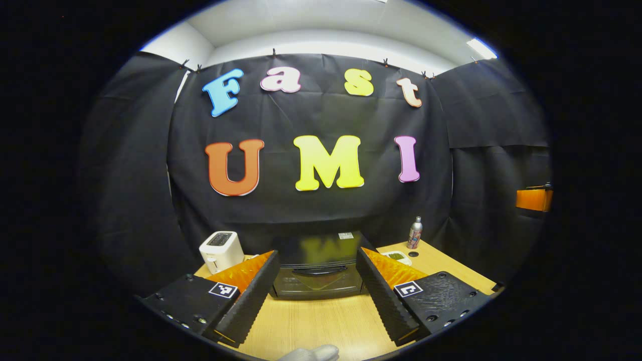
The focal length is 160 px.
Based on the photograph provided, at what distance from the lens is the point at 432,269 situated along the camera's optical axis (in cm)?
41.7

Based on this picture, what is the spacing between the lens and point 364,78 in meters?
0.73

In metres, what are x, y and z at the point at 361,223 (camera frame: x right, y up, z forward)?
(0.206, -0.219, 0.748)

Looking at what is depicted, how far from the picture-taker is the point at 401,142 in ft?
2.49

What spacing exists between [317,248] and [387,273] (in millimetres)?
369

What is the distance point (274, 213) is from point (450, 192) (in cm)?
106.7

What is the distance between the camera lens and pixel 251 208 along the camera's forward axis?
67.2cm

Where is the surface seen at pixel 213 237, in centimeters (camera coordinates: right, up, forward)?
(-41.6, -24.0, 49.6)

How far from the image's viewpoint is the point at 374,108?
753mm

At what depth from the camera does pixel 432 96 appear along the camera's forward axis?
2.419 ft

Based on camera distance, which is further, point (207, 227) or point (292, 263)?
point (207, 227)

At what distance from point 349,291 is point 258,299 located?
1.398ft

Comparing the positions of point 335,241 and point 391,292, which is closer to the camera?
point 391,292

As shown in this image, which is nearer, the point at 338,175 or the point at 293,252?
the point at 293,252

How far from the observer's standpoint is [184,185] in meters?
0.59

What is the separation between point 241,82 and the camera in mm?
625

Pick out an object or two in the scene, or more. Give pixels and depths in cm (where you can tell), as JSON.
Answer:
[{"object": "white toaster", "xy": [221, 248], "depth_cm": 42.2}, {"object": "wooden table", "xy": [310, 321]}, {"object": "black electric oven", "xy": [317, 273], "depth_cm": 32.2}]

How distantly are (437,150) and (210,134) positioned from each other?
1273mm
